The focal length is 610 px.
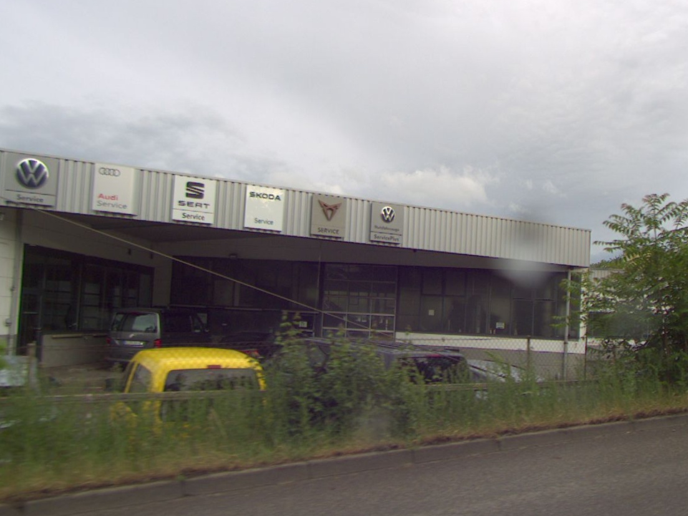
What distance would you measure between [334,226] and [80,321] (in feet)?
30.1

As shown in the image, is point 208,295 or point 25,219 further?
point 208,295

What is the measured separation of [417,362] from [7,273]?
48.6 feet

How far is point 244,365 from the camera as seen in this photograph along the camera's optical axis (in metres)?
6.34

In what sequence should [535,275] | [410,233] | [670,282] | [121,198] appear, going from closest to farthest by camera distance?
[670,282] → [121,198] → [410,233] → [535,275]

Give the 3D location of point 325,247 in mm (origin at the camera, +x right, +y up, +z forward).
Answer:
(-689, 387, 24712)

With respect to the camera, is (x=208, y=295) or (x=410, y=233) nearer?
(x=410, y=233)

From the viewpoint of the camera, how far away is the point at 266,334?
6789 mm

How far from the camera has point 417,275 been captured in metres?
24.1

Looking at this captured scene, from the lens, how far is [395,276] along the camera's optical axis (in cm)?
2434

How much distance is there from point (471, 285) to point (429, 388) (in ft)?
56.8

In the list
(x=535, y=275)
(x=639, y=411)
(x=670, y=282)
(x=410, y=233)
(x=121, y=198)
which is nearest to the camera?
(x=639, y=411)

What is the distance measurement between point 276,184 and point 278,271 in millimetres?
6826

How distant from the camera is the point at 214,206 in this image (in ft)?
59.6

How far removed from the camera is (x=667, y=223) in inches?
356

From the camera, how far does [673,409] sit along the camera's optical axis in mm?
7155

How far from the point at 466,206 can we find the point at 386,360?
48.8 ft

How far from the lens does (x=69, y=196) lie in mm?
16905

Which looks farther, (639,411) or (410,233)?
(410,233)

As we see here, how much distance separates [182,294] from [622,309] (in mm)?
19869

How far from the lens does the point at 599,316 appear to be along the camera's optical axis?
29.7 ft

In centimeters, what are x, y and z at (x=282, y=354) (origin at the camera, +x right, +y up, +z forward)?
(-62, -96, 638)

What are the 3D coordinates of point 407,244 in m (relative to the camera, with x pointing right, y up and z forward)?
(2.53, 0.49, 24.21)
